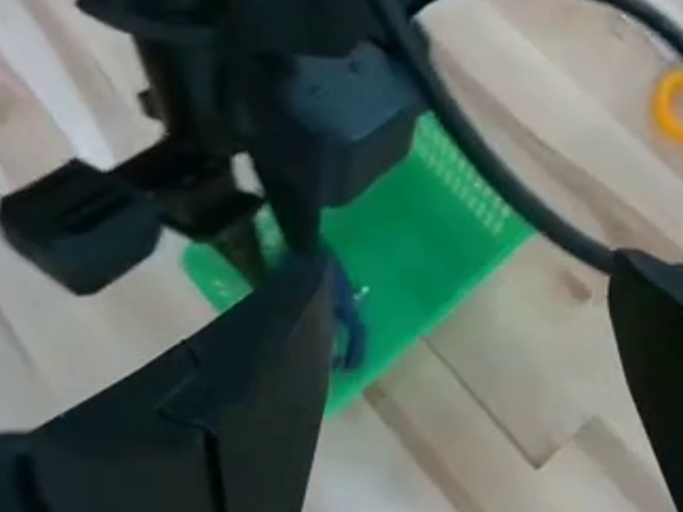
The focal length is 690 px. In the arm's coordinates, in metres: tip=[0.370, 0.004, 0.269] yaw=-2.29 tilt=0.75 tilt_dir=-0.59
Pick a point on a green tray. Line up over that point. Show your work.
Green tray: at (424, 226)
Where the gripper would land: (501, 402)
Error right in the picture ≈ -0.041 m
Error up in the picture ≈ 0.097 m
Picture right, in the arm's axes = (cos(yaw), sin(yaw)) = (cos(-2.29), sin(-2.29)) = (-0.659, -0.752)
Picture up, in the arm's axes = (-sin(yaw), cos(yaw)) = (0.752, -0.659)
Move = error right × picture right + error up × picture up = -0.041 × (-0.659, -0.752) + 0.097 × (0.752, -0.659) = (0.100, -0.033) m
Target = tip + move = (0.370, 0.004) + (0.100, -0.033) = (0.470, -0.029) m
Length of the move = √(0.100² + (-0.033)²) = 0.105 m
Lined up to begin with (within 0.02 m)? 0.105 ≥ 0.02, so no
